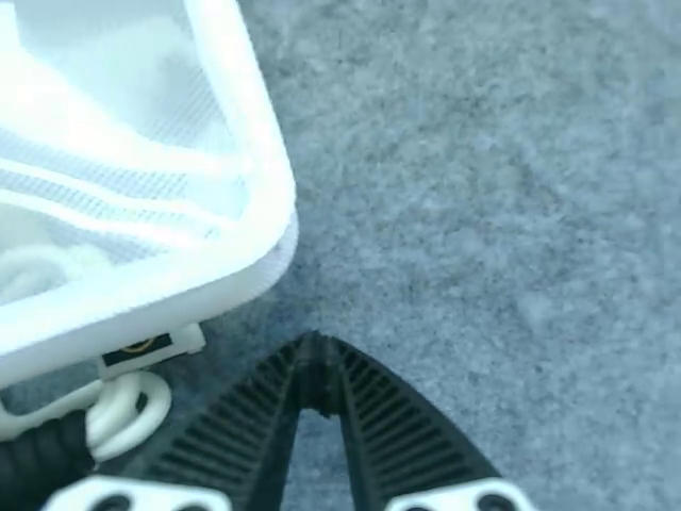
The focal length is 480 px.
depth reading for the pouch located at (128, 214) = 143 millimeters
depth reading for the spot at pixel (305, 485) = 130 millimeters
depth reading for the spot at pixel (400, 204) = 141 millimeters
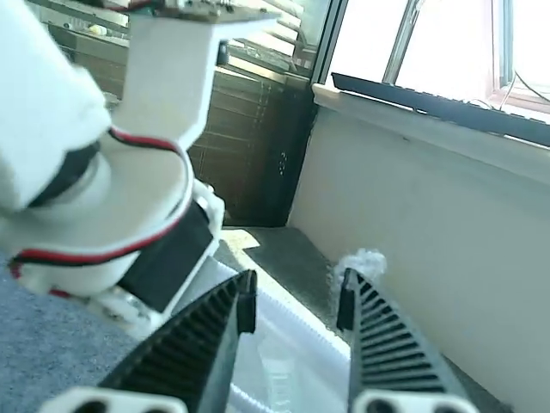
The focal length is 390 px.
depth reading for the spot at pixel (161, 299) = 120 millimeters
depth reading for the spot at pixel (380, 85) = 536 millimeters
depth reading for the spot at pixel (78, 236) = 97 millimeters
